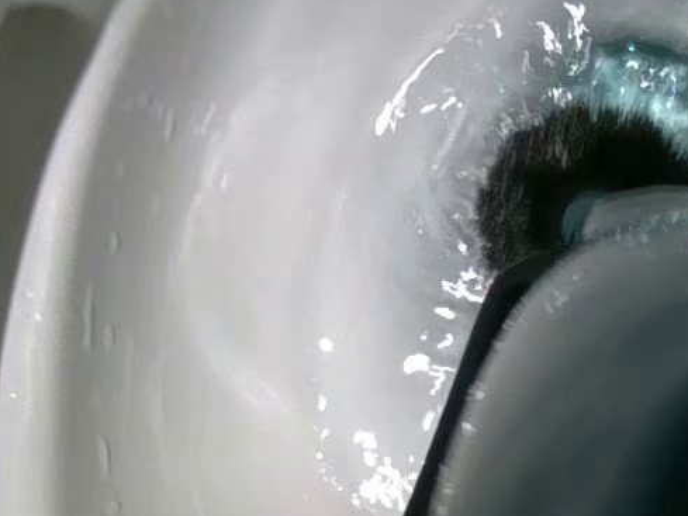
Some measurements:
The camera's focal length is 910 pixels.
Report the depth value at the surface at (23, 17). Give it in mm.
About 241 mm from the camera.
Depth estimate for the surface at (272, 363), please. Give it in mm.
It's about 343 mm away.
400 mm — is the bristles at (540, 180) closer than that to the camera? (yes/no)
yes
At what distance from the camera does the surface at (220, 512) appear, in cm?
It's roughly 33.6 cm from the lens.
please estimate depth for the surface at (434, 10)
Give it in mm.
Estimated at 308 mm.
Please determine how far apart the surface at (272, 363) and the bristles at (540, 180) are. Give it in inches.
My estimate is 4.7 in.
